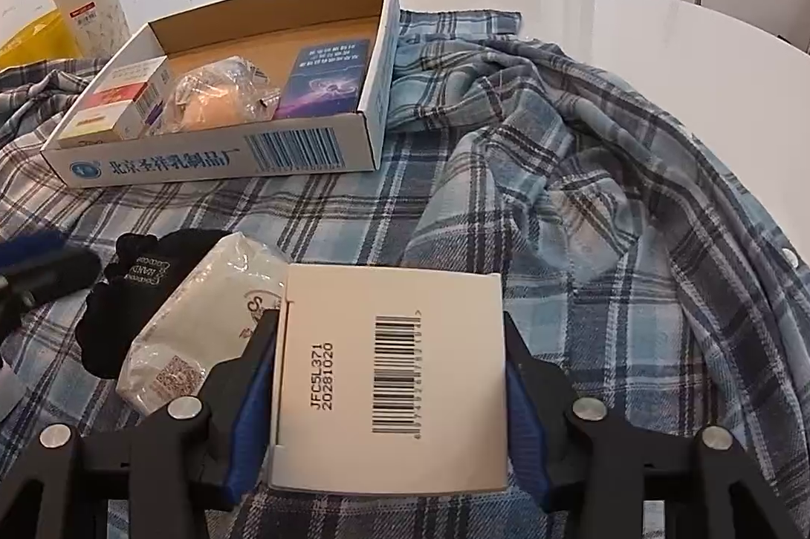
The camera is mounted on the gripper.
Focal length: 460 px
Which horizontal direction in the frame leads the plaid shirt located at (569, 228) to the barcode?
Left.
So to get the plaid shirt located at (569, 228) to the barcode, are we moving it closer to the camera or farther from the camera?
Closer.
Which direction in the image, down or up, should the barcode be moved toward the plaid shirt located at (569, 228)?
Up.
